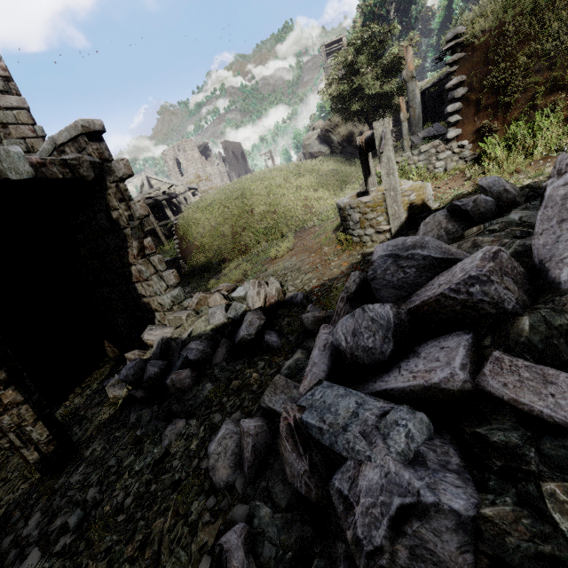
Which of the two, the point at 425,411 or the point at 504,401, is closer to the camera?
the point at 504,401

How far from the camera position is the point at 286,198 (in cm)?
1225

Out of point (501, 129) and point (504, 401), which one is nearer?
point (504, 401)

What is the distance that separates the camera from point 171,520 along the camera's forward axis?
277cm

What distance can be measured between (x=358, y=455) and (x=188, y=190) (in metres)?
36.8

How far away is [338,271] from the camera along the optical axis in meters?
5.61

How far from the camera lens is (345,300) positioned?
331 centimetres

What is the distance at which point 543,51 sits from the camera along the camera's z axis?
574 cm

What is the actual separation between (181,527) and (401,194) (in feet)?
19.2

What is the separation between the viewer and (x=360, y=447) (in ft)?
5.61

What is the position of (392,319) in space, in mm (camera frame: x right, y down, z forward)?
(912, 294, 2383)

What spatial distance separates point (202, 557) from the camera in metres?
2.33

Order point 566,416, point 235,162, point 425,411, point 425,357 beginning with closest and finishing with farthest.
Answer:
point 566,416 < point 425,411 < point 425,357 < point 235,162

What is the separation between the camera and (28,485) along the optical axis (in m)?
4.68

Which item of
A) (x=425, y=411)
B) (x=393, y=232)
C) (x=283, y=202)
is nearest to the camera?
(x=425, y=411)

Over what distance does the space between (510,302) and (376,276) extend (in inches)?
50.8

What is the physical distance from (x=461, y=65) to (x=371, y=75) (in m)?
11.8

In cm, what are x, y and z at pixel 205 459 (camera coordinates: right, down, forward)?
(-88, 197, 319)

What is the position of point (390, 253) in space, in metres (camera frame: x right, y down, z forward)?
(1.12, -0.32, 3.01)

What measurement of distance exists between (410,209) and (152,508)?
19.7ft

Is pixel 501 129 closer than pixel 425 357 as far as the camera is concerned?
No

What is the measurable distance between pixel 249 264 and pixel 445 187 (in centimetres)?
615

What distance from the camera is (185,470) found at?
321 cm
